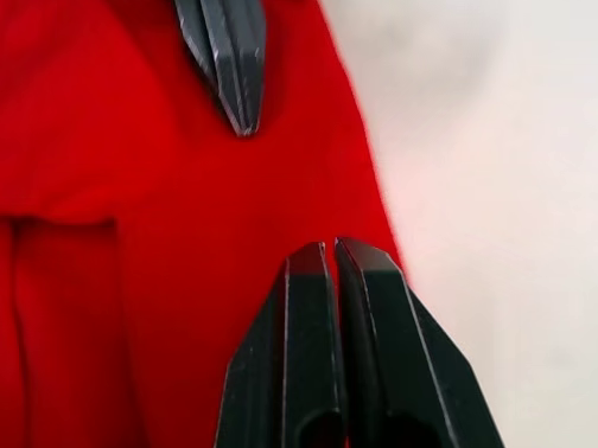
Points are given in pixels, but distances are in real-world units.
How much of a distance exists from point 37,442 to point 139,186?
0.242ft

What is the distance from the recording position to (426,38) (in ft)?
0.72

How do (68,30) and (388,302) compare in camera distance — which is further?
(68,30)

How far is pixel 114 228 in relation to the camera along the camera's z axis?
0.474 ft

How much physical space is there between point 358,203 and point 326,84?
2.07 inches

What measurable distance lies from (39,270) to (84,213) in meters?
0.02

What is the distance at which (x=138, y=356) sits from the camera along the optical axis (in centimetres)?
12.3

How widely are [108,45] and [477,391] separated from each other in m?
0.15

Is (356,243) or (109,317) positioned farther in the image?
(109,317)

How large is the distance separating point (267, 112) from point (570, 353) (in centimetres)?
12.9

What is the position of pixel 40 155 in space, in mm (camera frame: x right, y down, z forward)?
(-78, -21, 138)

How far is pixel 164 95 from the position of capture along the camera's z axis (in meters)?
0.15

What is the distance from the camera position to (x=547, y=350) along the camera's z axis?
0.14 m

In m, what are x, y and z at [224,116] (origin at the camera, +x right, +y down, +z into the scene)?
(-0.027, -0.038, 0.165)

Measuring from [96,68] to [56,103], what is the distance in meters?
0.02

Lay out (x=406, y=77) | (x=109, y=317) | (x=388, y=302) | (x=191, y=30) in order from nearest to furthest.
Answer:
(x=388, y=302) → (x=109, y=317) → (x=191, y=30) → (x=406, y=77)

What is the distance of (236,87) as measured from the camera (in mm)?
164

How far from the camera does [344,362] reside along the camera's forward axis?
0.224ft

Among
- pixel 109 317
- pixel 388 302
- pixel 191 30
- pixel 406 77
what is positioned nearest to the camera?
pixel 388 302

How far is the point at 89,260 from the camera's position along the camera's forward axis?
13.9 cm

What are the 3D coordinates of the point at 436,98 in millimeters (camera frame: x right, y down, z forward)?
(59, -54, 198)

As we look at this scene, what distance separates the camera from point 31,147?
138 millimetres

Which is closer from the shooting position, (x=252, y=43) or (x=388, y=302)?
(x=388, y=302)
